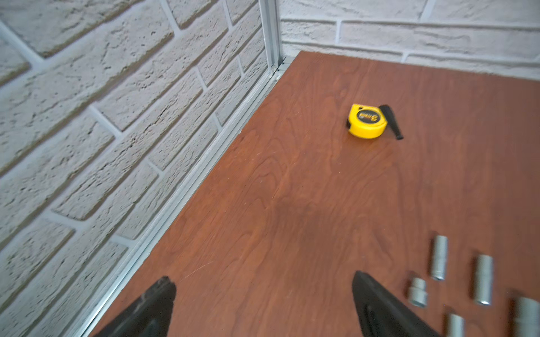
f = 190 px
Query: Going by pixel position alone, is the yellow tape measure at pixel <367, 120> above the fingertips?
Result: Yes.
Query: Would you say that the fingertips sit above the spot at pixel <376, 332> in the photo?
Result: Yes.
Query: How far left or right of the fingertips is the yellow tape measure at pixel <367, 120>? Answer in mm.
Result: It comes to 162 mm right.
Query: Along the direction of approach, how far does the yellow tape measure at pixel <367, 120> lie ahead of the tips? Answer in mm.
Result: 243 mm or so.
